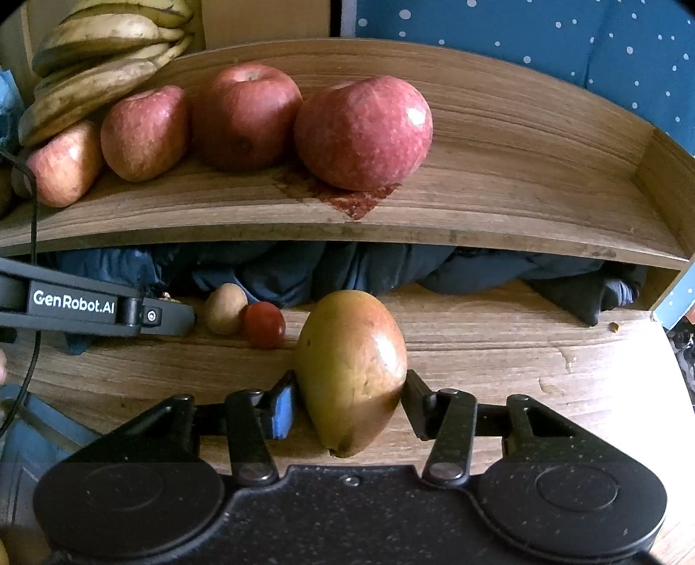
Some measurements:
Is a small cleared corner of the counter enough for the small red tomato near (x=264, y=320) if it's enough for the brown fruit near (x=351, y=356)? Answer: Yes.
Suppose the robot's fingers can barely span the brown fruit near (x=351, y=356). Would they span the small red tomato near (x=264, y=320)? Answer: Yes.
